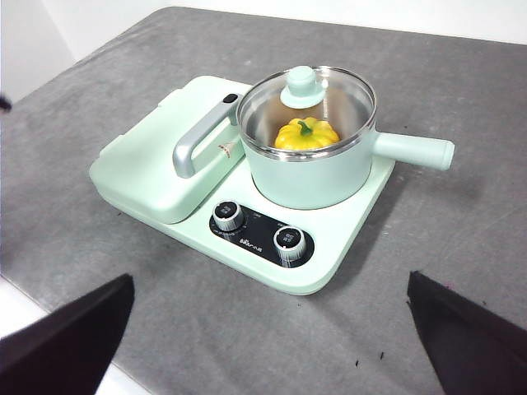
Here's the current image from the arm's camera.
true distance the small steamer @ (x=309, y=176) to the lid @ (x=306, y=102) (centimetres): 8.0
